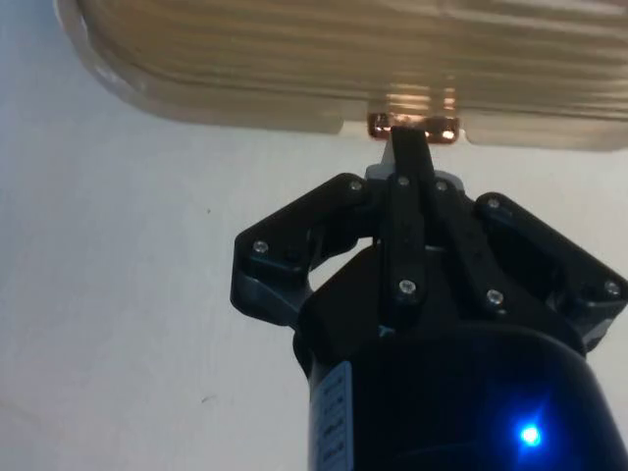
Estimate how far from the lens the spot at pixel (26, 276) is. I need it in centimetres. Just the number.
53.5
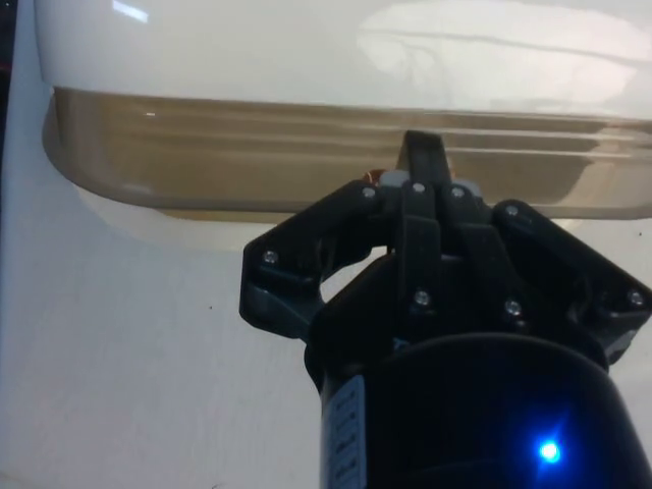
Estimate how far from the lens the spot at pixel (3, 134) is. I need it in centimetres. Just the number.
50.0
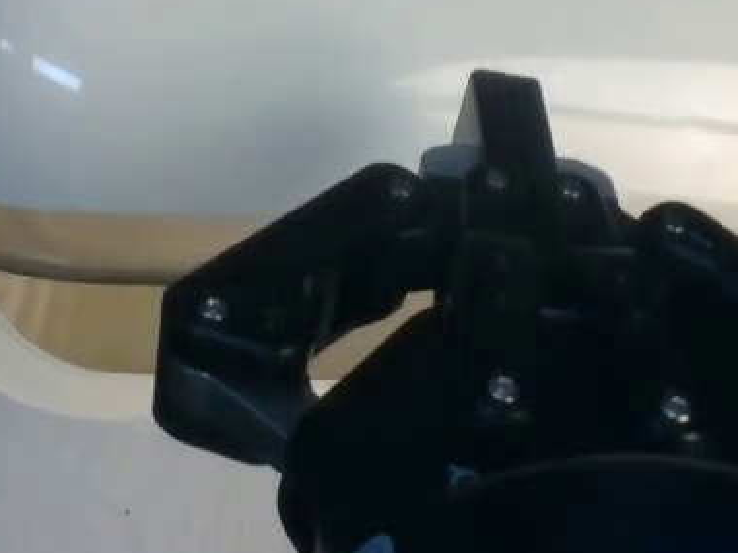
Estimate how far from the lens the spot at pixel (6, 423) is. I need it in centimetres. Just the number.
60.1
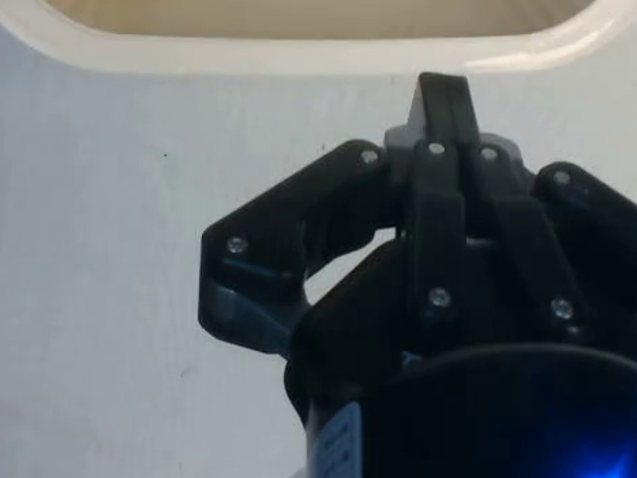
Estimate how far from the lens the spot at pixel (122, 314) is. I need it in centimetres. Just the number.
69.1
